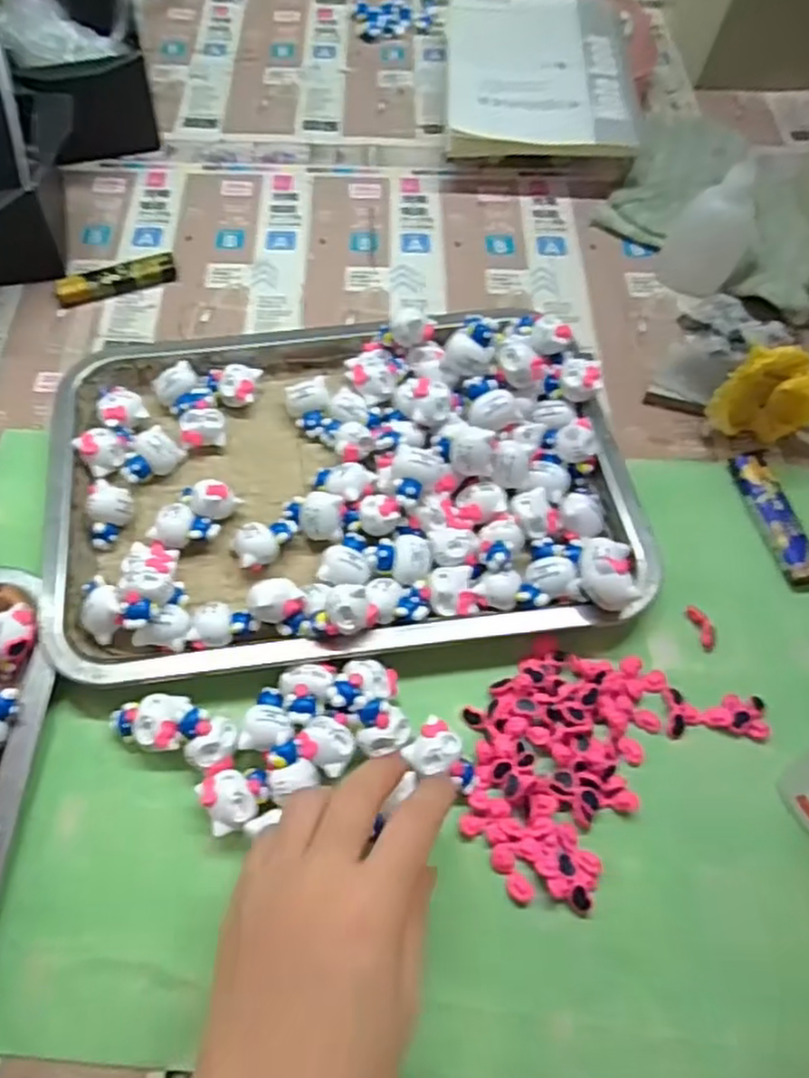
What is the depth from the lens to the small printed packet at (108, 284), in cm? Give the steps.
Opposite edges: (55, 296), (176, 266)
Actual size parallel to the image plane ≈ 8.4 cm
Apparent size = √((176 - 55)² + (296 - 266)²) = 125 px
Focal length ≈ 720 px
Depth = focal length × actual size / apparent size = 720 × 8.4 / 125 = 48.4 cm
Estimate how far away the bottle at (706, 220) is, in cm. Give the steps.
Opposite edges: (756, 165), (662, 285)
Actual size parallel to the image plane ≈ 9.6 cm
Apparent size = √((756 - 662)² + (285 - 165)²) = 152 px
Depth = focal length × actual size / apparent size = 720 × 9.6 / 152 = 45.5 cm
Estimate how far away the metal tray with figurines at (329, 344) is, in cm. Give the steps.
Opposite edges: (43, 523), (626, 464)
Actual size parallel to the image plane ≈ 32.1 cm
Apparent size = √((626 - 43)² + (523 - 464)²) = 586 px
Depth = focal length × actual size / apparent size = 720 × 32.1 / 586 = 39.4 cm
